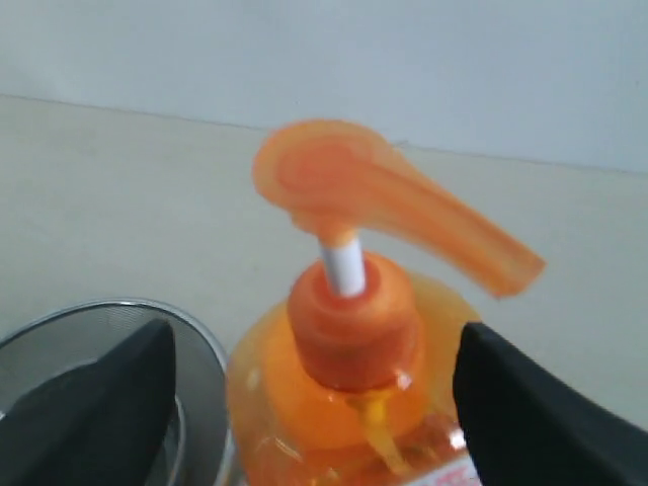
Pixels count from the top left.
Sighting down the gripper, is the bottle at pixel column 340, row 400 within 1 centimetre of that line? No
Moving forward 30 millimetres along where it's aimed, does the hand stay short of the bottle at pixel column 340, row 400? No
